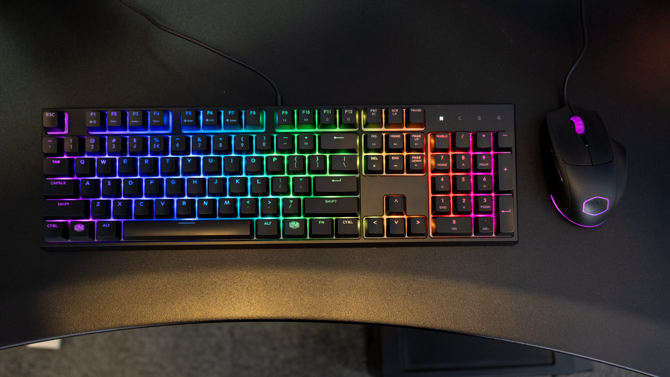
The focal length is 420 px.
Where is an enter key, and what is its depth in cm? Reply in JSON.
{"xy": [335, 185], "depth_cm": 38.3}
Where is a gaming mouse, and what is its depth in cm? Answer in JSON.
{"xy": [582, 165], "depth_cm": 37.3}
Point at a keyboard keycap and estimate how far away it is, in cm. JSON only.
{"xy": [187, 230], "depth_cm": 38.4}
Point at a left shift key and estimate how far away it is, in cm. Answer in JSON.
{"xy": [66, 209], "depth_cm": 38.4}
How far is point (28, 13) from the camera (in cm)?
42.5
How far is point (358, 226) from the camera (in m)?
0.385
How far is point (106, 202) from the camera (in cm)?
38.6
